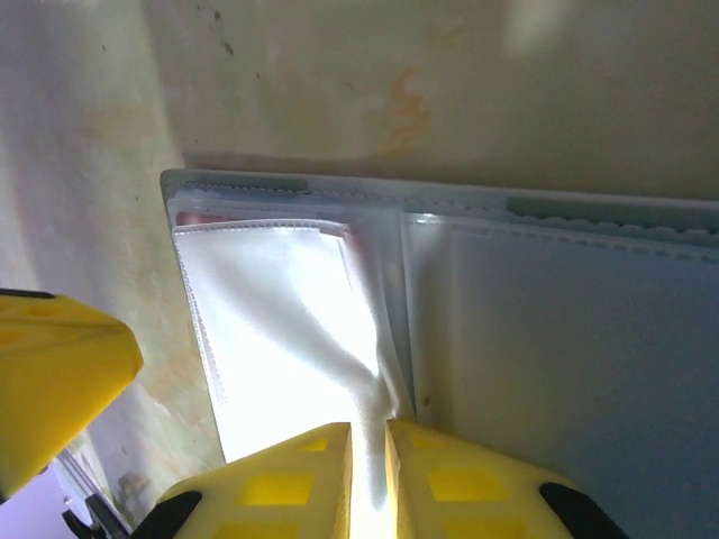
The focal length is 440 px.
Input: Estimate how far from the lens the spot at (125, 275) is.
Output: 186 millimeters.
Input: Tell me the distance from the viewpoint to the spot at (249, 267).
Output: 103 millimeters.
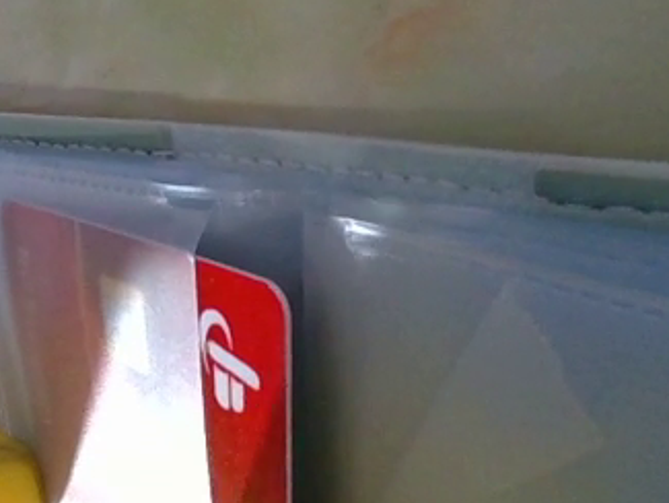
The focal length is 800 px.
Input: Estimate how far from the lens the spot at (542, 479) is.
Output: 73 millimeters.
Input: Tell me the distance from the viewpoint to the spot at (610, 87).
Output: 65 millimeters.
